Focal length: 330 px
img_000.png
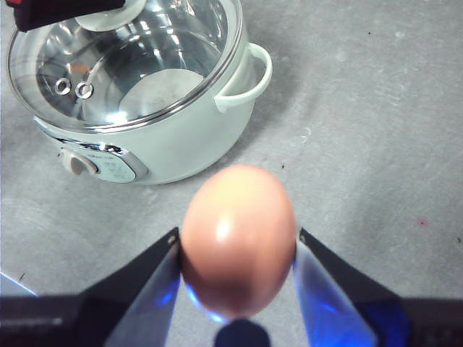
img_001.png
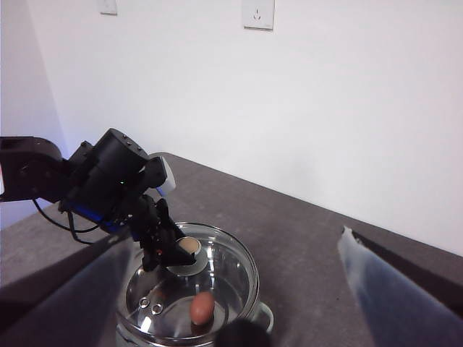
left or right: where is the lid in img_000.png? left
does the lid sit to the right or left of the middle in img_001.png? left
